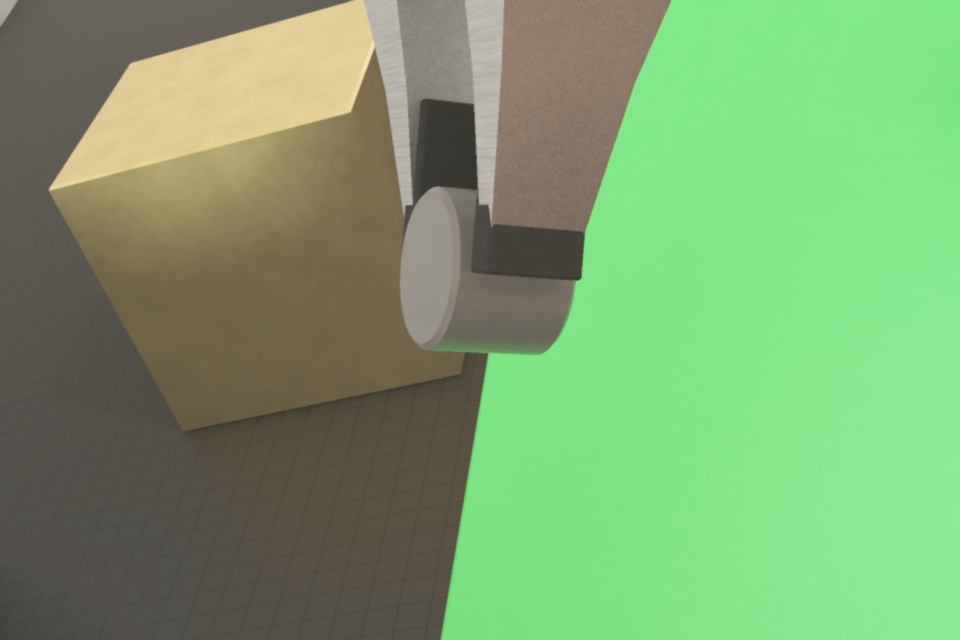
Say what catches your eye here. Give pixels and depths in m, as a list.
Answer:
- cylinder (467, 296): 0.270 m

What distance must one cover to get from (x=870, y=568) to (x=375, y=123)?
5.756ft

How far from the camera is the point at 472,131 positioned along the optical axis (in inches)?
11.82

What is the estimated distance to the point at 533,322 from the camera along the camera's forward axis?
27.8 cm

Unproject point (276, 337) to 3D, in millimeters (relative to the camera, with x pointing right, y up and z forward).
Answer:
(-315, -27, 2375)

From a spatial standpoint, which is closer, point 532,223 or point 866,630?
point 532,223

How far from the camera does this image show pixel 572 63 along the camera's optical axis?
10.10 inches

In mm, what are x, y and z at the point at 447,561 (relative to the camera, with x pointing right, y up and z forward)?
(-43, -321, 2038)

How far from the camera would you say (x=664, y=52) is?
930mm

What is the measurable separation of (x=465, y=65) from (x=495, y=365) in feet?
1.385

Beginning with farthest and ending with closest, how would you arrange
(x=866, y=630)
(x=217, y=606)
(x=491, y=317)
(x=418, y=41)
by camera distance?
(x=217, y=606)
(x=866, y=630)
(x=418, y=41)
(x=491, y=317)

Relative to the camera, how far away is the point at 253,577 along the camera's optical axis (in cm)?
214.5

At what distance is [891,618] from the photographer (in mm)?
518

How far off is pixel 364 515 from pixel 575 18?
1959mm

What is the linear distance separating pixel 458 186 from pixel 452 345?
37mm

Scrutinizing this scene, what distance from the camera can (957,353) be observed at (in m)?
0.617

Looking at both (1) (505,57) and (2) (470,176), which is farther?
(2) (470,176)

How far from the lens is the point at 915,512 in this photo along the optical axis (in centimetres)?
55.3
